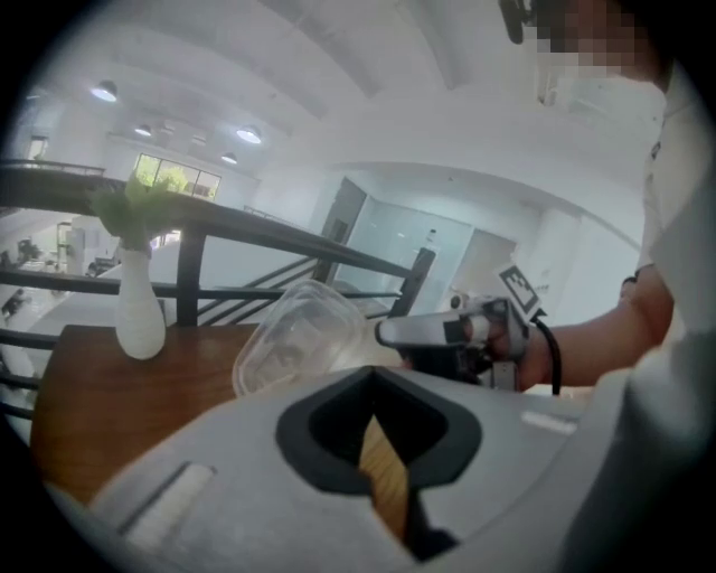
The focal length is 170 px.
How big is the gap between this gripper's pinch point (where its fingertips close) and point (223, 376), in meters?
0.35

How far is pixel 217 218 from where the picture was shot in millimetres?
319

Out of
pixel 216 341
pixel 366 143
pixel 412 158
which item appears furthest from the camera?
pixel 366 143

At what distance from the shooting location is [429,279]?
11.865 ft

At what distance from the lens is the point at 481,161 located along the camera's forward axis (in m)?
1.28

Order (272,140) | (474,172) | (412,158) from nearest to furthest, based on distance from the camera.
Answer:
(474,172) < (412,158) < (272,140)

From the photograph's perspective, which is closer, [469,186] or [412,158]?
[412,158]

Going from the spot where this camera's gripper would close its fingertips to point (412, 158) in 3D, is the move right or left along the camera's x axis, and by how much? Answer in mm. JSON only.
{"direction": "right", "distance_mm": 544}

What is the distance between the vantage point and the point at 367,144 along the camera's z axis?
211.6 centimetres

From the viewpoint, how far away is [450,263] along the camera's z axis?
338.7 centimetres

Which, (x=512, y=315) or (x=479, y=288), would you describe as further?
(x=479, y=288)

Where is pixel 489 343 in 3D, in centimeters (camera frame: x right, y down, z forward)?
(13.1, 6.3, 15.1)

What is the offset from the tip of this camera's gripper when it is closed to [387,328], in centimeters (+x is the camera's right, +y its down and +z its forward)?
(1.2, -1.2, 4.4)

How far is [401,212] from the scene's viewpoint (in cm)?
399.9

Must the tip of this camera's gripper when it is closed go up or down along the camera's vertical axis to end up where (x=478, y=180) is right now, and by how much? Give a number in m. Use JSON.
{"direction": "up", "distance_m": 1.143}

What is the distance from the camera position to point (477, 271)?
310.5 cm

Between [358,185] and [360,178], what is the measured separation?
195mm

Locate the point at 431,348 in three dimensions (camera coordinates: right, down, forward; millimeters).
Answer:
(60, 60, 144)

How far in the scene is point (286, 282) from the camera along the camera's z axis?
7.086ft

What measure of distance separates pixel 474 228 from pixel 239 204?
7.41m

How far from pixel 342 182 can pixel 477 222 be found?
3.01m

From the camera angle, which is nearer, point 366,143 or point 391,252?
point 366,143

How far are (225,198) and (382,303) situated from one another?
6.37 meters

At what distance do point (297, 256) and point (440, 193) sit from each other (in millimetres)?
3326

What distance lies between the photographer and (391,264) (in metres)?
1.10

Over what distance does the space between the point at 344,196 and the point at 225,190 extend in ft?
15.14

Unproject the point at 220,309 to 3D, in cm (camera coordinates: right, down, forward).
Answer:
(-160.9, 28.7, 152.9)
